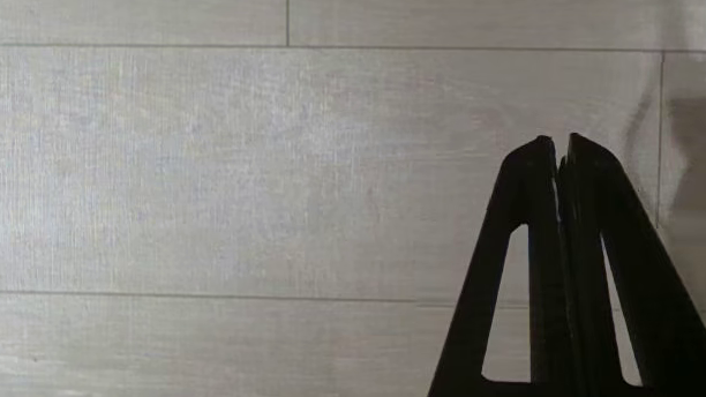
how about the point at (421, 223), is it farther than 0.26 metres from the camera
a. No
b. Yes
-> b
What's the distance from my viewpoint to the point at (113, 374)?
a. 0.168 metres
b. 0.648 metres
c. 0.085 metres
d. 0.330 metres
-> b
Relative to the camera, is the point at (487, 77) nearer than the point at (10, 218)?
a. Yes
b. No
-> a
